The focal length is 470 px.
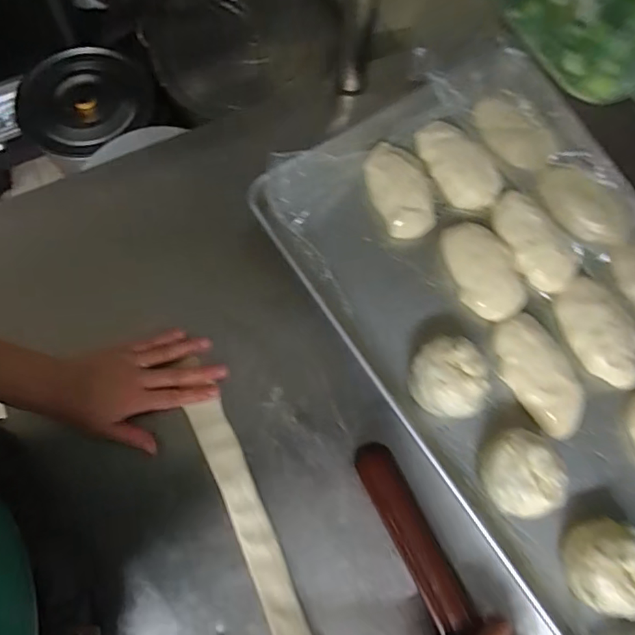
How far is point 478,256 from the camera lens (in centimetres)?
53.1

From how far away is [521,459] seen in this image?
1.446 ft

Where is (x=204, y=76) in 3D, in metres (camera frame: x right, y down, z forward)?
(-0.268, -0.570, 1.122)

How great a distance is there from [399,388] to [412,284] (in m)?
0.12

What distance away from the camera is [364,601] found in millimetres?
455

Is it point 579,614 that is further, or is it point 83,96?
point 83,96

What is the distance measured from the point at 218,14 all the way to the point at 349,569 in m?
1.15

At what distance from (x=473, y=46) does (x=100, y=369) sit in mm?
578

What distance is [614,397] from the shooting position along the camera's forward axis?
522mm

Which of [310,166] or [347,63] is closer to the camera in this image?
[310,166]

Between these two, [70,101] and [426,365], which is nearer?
[426,365]

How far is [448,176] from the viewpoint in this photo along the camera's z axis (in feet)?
1.88

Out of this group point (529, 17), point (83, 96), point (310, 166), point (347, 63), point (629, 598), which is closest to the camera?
point (529, 17)

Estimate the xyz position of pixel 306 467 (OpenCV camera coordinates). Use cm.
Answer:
(-1.1, 15.5, 48.7)

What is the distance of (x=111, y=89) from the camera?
1.15 metres

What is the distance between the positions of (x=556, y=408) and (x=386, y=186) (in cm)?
30.3

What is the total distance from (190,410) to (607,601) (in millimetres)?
425

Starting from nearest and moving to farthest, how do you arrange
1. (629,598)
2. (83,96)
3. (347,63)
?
(629,598) < (347,63) < (83,96)

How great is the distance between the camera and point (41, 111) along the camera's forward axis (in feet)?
3.90

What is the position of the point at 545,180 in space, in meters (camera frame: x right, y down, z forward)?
(0.279, -0.168, 0.580)

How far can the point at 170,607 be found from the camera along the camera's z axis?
444 mm

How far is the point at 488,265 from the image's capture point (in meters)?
0.53

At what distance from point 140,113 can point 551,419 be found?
110.2 centimetres
